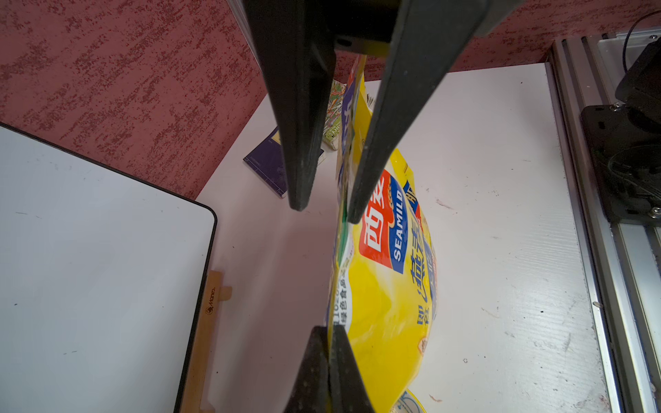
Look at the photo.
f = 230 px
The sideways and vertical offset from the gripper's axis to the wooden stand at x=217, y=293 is 169 mm to the left and 185 mm down.
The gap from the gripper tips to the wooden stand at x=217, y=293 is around 318 mm.
